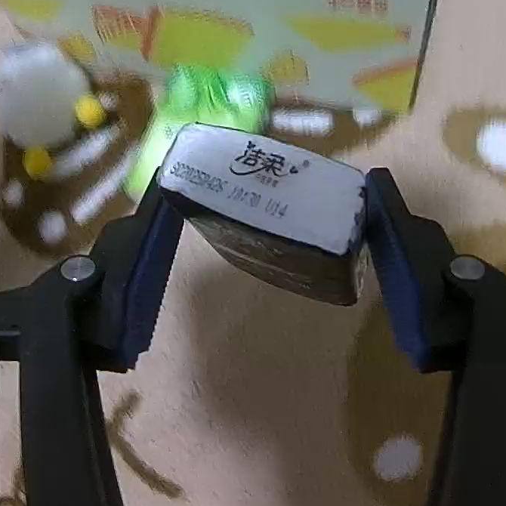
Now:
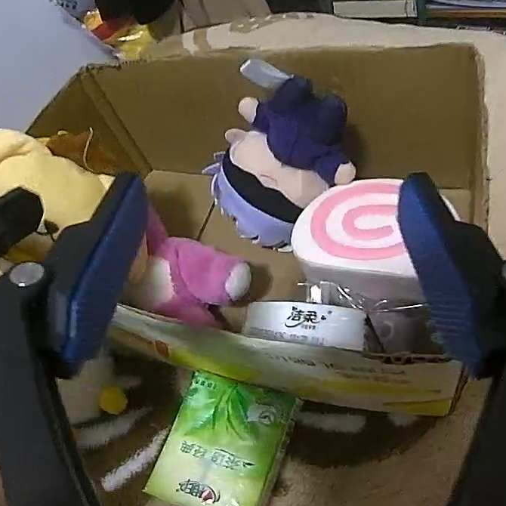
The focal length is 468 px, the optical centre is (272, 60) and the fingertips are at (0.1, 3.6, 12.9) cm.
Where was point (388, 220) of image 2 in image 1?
out of view
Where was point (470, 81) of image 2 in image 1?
out of view
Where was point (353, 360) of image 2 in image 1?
out of view
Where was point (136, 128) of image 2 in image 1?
out of view
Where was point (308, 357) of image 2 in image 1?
out of view
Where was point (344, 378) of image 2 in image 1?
[329, 9]
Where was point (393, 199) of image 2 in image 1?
out of view
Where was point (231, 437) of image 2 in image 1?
[212, 114]
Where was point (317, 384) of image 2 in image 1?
[300, 34]
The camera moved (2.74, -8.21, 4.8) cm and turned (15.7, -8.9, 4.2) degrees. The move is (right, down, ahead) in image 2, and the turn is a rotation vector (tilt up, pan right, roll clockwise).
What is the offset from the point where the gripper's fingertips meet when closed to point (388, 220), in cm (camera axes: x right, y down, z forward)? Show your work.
Match in image 1: out of view, so can't triangulate
Depth by eye ≈ 19.9 cm
Right of the camera ≈ 5.3 cm
Down from the camera ≈ 7.3 cm
Offset = (right, down, depth) - fingertips = (5.3, 7.3, 19.9) - (0.1, 3.6, 12.9) = (5.2, 3.7, 7.0) cm
Between the fingers? no
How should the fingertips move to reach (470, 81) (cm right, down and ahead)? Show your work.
Match in image 1: out of view, so can't triangulate
Depth by eye ≈ 20.5 cm
Right of the camera ≈ 9.3 cm
Down from the camera ≈ 1.0 cm
Offset = (right, down, depth) - fingertips = (9.3, 1.0, 20.5) - (0.1, 3.6, 12.9) = (9.2, -2.6, 7.6) cm
Between the fingers? no
